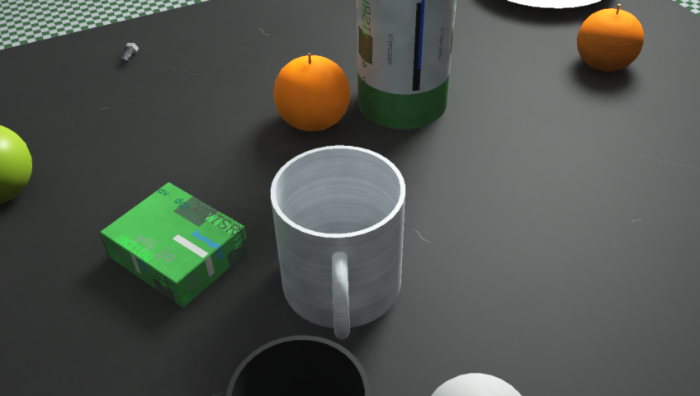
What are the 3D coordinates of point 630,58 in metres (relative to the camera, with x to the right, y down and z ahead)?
(0.279, -0.139, 0.703)

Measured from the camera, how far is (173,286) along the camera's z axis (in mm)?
507

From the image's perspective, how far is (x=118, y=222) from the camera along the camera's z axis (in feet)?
1.791

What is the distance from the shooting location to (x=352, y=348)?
1.616ft

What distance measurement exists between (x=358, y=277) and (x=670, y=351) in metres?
0.222

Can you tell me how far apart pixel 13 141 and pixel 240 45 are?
282mm

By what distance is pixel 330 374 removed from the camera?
1.342ft

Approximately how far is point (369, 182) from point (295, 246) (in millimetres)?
87

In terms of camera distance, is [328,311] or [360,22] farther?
[360,22]

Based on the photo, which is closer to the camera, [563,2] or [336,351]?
[336,351]

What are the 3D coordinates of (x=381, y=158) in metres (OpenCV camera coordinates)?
(0.022, -0.027, 0.493)

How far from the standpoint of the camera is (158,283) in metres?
0.522

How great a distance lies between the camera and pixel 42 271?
0.549m

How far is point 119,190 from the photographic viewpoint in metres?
0.615

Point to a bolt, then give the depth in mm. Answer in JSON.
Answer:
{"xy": [129, 52], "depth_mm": 761}

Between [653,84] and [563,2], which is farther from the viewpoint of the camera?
[563,2]

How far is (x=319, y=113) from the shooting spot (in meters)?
0.631

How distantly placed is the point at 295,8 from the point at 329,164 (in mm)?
390
